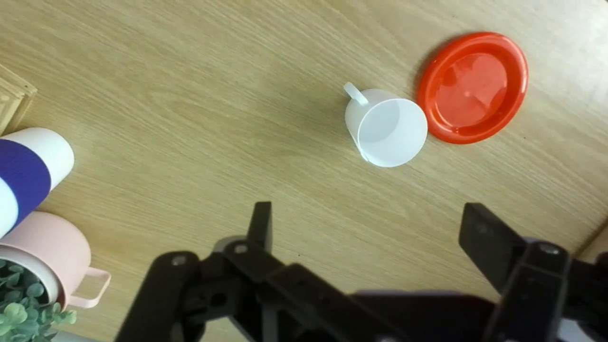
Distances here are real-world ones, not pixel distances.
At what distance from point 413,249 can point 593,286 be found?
41.5 centimetres

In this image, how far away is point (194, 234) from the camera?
47.5 centimetres

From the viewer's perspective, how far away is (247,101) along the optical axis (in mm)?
410

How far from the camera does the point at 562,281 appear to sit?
0.303 feet

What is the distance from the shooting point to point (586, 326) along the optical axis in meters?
0.114

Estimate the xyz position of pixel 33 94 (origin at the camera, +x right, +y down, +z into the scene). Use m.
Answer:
(-0.299, -0.087, 0.386)

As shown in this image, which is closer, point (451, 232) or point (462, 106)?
point (462, 106)

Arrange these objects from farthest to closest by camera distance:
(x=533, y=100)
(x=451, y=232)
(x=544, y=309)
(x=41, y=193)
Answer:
(x=451, y=232)
(x=533, y=100)
(x=41, y=193)
(x=544, y=309)

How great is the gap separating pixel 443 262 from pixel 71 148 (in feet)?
1.732

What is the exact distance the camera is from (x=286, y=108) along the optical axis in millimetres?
417

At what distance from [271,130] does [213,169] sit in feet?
0.293

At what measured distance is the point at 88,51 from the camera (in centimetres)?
37.4

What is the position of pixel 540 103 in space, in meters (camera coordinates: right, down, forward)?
(0.300, -0.088, 0.443)

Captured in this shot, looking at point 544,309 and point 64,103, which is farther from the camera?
point 64,103

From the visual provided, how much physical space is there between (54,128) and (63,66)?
0.074m

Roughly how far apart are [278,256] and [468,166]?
0.289 meters

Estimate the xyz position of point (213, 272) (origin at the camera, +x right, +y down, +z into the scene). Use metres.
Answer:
(-0.029, 0.032, 0.111)

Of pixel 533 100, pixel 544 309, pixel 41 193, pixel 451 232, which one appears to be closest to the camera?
pixel 544 309

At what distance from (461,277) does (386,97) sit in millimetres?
340

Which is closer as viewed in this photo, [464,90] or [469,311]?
[469,311]

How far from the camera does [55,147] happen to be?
1.287ft

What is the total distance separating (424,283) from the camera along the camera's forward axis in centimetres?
54.0

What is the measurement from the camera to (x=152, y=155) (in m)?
0.426
